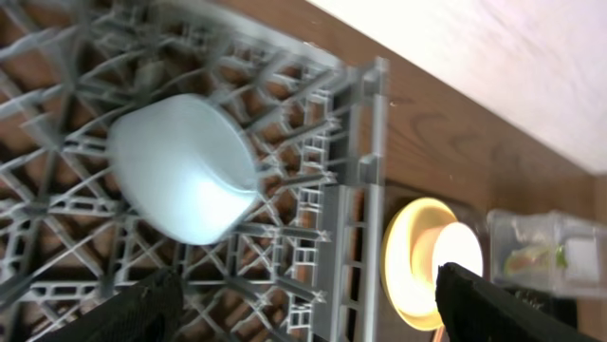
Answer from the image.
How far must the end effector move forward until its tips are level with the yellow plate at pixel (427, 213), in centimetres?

Roughly 32.2 centimetres.

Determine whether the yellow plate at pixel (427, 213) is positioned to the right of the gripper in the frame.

yes

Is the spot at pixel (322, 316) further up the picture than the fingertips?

No.

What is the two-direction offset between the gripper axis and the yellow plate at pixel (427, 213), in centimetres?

Right: 18.4 centimetres, down: 19.0 centimetres.

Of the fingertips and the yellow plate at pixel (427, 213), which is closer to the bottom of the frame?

The fingertips.

